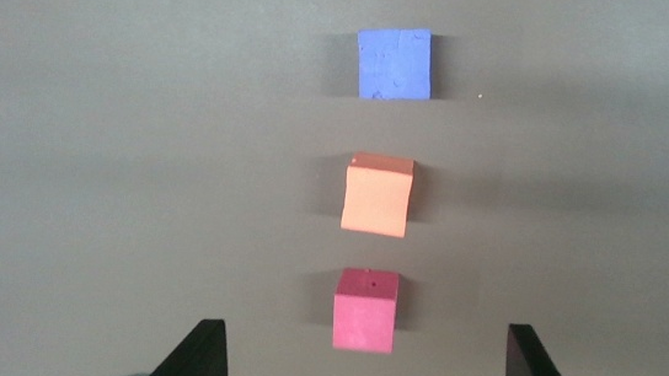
How far left or right of the fingertips is the block at 395,55 in centimetres? Positive means right.
0.8

Distance the end effector must still advance to draw even with the small matte orange foam-like cube in centimetres?
26.9

Is the closest approach of the TCP's axis to the small matte orange foam-like cube within 2 centimeters? Write 1 for yes and 0 for no.
0

As viewed from the wrist camera, by how much is the block at 395,55 above or below the gripper's line in centimetres? Count up as positive.
13.9

Given the gripper's current pointing direction, how far ahead of the fingertips is the block at 395,55 in centimetres?
25.6

